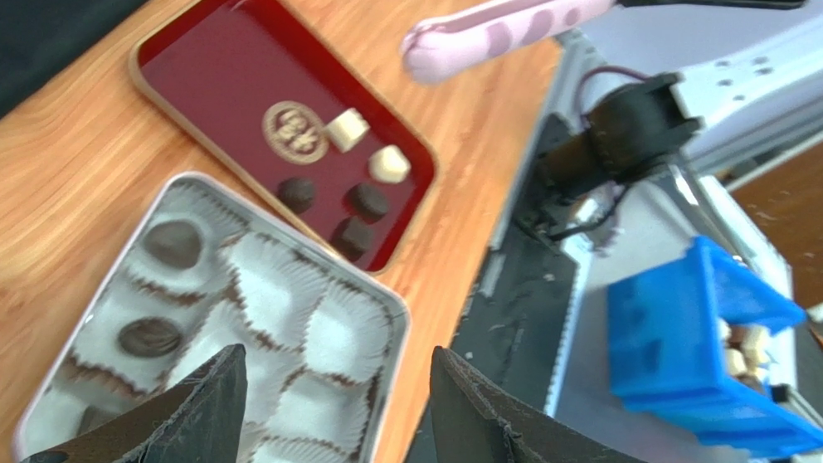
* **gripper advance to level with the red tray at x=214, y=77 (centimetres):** 30.8
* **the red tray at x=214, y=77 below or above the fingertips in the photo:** above
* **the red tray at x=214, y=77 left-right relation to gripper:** left
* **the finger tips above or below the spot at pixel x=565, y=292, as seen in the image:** below
